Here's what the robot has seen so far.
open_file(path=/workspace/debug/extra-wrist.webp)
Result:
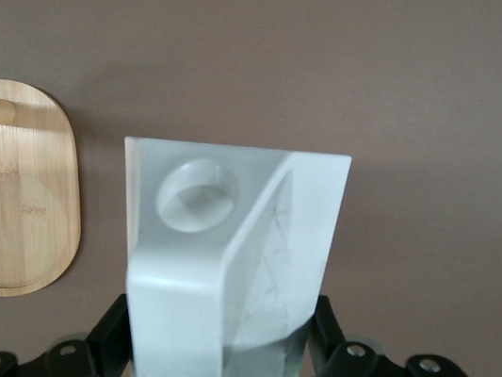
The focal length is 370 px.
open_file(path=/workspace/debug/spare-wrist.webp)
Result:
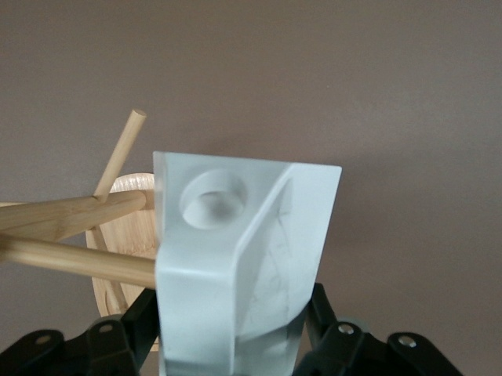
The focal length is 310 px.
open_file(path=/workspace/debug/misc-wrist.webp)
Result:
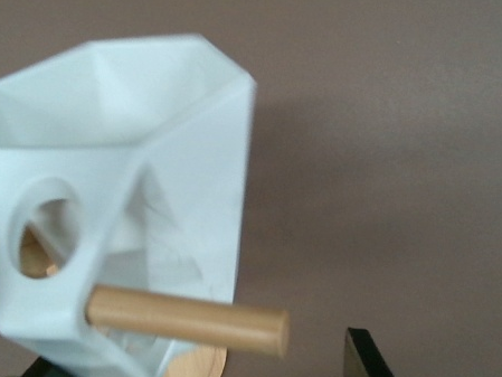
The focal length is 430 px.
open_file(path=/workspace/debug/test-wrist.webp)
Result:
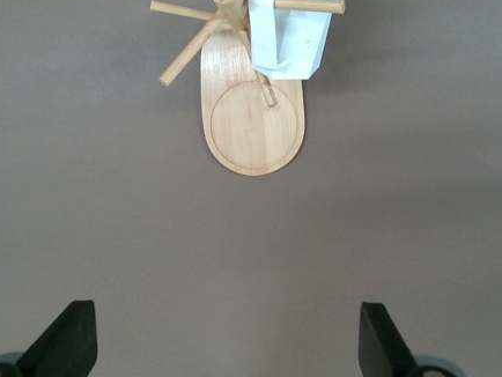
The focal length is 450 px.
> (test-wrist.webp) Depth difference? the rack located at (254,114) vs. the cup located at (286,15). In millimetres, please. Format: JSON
{"answer_mm": 250}
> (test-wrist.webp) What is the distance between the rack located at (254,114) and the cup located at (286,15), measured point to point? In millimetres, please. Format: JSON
{"answer_mm": 253}
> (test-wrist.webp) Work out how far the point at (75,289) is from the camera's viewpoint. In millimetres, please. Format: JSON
{"answer_mm": 681}
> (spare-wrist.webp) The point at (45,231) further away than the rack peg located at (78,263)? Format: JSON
{"answer": true}
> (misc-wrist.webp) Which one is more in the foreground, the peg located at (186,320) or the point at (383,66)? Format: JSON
{"answer": "peg located at (186,320)"}
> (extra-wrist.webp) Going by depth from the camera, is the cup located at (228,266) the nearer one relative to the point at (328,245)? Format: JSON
{"answer": true}
